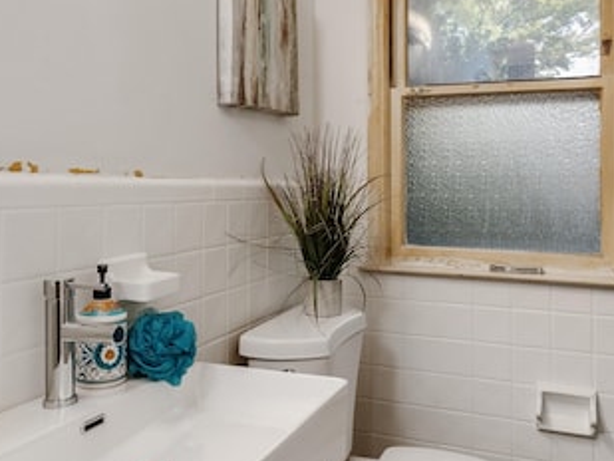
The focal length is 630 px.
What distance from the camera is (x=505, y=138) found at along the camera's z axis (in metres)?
2.02

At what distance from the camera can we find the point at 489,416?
77.1 inches

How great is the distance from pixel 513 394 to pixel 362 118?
0.98 m

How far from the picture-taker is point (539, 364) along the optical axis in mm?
1903

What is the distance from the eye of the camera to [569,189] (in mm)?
1961

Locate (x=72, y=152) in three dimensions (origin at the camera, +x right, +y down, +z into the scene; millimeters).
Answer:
(-412, -139, 1089)

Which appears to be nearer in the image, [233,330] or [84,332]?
[84,332]

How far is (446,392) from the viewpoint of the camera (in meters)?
2.01

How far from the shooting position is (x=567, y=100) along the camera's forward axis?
6.39ft

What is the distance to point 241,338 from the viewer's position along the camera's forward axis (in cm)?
153

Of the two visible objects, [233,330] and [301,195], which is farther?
[301,195]

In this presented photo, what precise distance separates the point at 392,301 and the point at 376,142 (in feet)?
1.72

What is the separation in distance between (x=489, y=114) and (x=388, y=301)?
69 centimetres

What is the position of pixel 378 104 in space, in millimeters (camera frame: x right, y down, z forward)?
(235, -420, 2076)

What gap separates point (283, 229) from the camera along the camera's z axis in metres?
1.85

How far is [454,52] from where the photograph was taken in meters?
2.07

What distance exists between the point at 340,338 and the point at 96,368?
2.41ft

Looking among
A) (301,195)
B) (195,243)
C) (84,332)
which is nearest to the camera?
(84,332)

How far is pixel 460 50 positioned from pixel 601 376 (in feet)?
3.55

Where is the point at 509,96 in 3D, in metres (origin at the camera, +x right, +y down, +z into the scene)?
(0.64, -0.43, 2.01)

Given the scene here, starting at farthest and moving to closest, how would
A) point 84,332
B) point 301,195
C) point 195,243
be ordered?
point 301,195 → point 195,243 → point 84,332

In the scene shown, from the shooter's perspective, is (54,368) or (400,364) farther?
(400,364)

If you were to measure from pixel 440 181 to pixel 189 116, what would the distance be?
3.21ft
